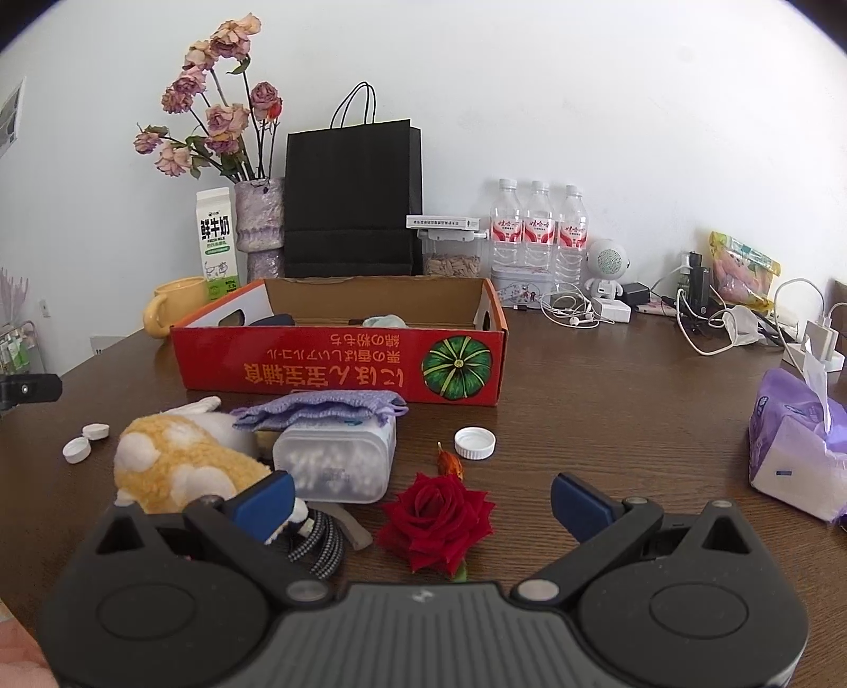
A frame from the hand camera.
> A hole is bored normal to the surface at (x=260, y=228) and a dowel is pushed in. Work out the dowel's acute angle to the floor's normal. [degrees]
89 deg.
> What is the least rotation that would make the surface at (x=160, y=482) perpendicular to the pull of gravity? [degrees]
58 deg.
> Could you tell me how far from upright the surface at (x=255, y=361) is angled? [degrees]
3 deg.
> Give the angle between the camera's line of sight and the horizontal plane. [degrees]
21 deg.
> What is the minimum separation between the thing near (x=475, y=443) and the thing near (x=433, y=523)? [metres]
0.067 m.
